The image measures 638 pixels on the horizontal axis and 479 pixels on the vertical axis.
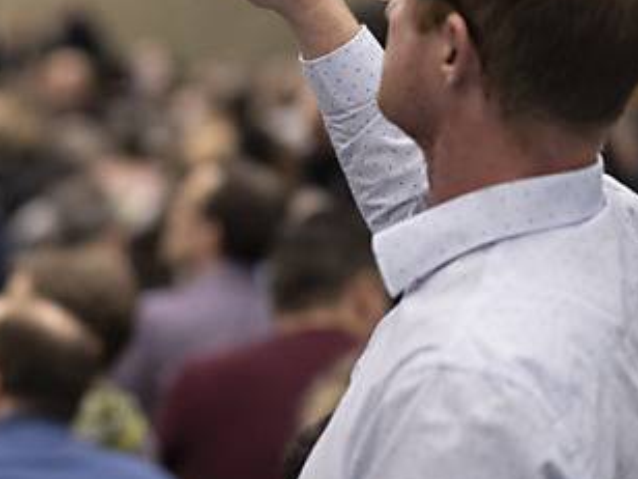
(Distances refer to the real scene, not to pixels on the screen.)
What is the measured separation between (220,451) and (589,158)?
3991 millimetres

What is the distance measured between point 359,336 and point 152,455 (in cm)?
58

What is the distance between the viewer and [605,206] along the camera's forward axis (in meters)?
2.13

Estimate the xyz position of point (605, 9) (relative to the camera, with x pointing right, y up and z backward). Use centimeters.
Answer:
(22, 17, -200)

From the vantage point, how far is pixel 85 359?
5137 millimetres

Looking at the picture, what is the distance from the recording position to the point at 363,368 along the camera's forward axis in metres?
2.05

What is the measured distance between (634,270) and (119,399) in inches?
136

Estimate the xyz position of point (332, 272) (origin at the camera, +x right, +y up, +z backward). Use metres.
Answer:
(0.03, -0.08, -6.23)

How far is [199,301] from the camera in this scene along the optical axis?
741 centimetres

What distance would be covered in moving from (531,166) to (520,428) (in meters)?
0.25

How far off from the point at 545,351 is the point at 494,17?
0.26m

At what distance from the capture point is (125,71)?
20.2 metres

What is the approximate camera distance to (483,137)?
6.75 ft

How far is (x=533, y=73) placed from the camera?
2020 millimetres

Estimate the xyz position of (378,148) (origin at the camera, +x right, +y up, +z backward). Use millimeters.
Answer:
(58, 90, -2568)

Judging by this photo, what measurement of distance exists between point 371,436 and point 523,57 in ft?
1.03

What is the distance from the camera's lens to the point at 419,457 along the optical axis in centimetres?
191

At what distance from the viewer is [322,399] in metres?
4.46
